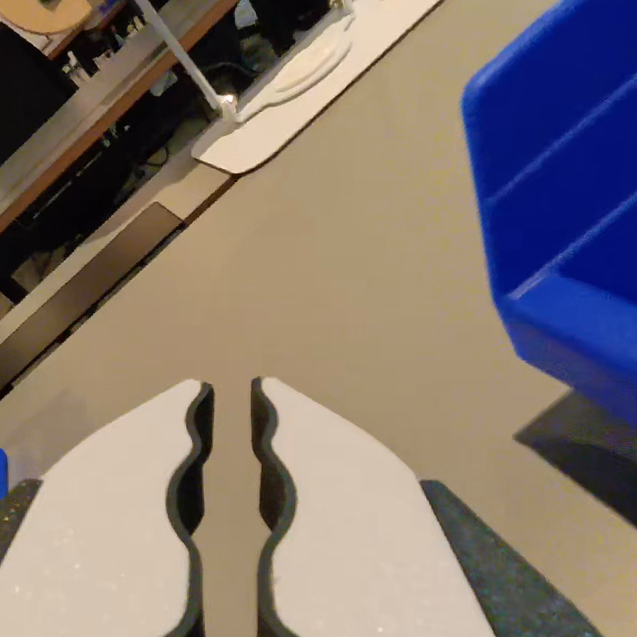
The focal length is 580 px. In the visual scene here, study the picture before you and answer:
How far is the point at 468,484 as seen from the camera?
191 mm

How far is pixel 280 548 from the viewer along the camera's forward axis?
78mm

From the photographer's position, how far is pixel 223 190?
0.505 metres

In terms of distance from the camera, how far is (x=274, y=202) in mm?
423

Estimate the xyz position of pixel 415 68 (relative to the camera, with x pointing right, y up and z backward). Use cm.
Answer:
(5.8, 15.9, -44.7)

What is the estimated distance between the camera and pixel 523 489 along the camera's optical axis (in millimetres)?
182

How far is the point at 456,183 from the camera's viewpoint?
32.2 cm

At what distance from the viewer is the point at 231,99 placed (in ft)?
1.813

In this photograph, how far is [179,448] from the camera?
9.9cm

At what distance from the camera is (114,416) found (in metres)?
0.333
